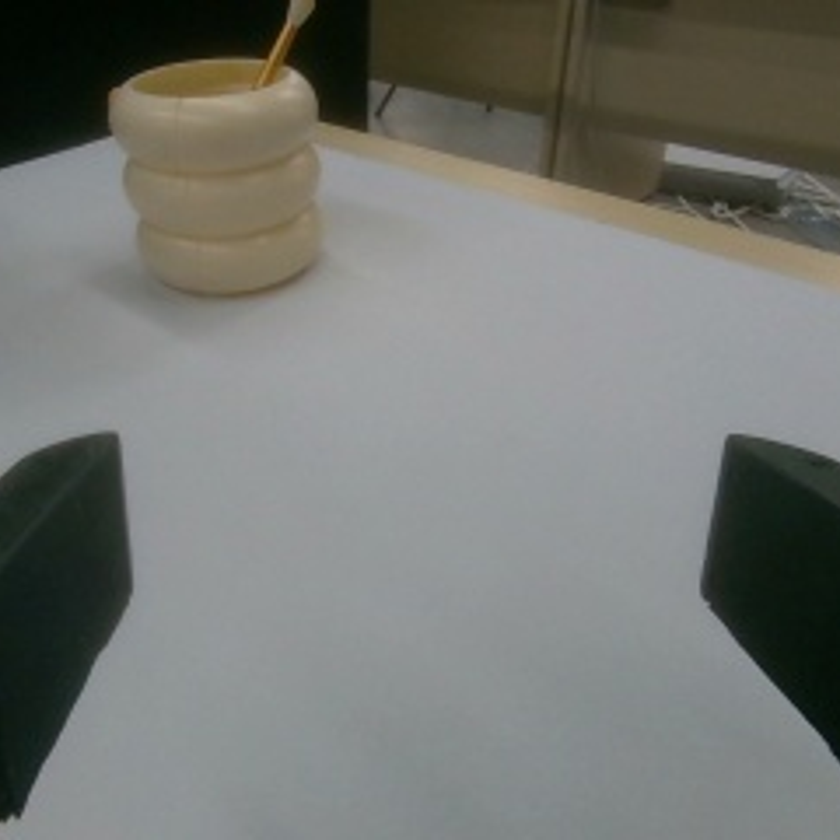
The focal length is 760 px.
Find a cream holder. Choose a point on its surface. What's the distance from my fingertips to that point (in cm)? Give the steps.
Where the fingertips would meet: pixel (404, 478), depth ≈ 11.2 cm
Cream holder: pixel (215, 134), depth ≈ 34.1 cm
Forward = object depth - fingertip depth = 34.1 - 11.2 = 22.9 cm
Right of the fingertips ≈ -6.7 cm
Down from the fingertips ≈ -13.8 cm
Straight-line distance = sqrt(forward^2 + right^2 + down^2) = sqrt(22.9^2 + (-6.7)^2 + (-13.8)^2) = 27.6 cm
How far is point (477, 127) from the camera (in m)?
2.87
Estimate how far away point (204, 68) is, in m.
0.41
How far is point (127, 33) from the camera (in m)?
1.01
